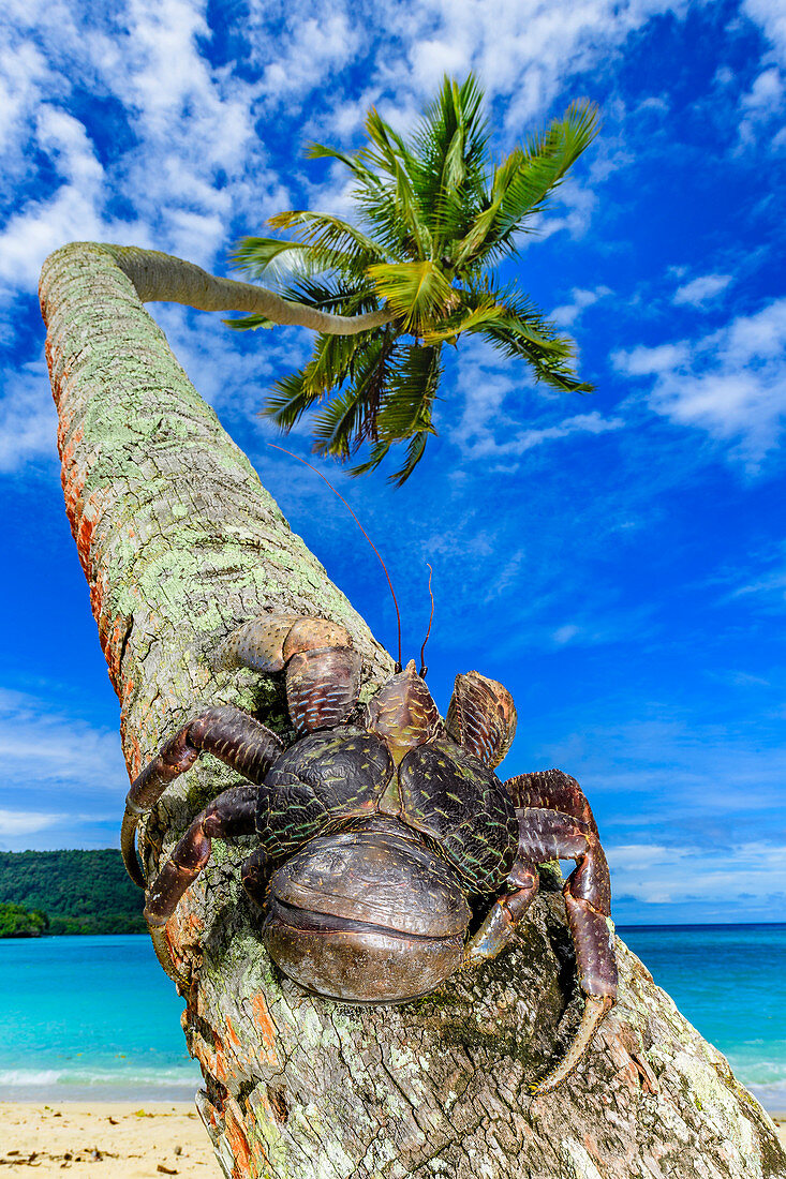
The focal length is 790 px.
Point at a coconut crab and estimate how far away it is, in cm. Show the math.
Position in the image: (380, 826)
Edges: (178, 731), (610, 940)
Apparent size = √((610 - 178)² + (940 - 731)²) = 480 px
True size ≈ 25.0 cm
Depth = focal length · true size / apparent size = 790 · 25.0 / 480 = 41.1 cm
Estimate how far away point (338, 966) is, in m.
0.35
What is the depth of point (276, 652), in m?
0.53
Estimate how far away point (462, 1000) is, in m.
0.39
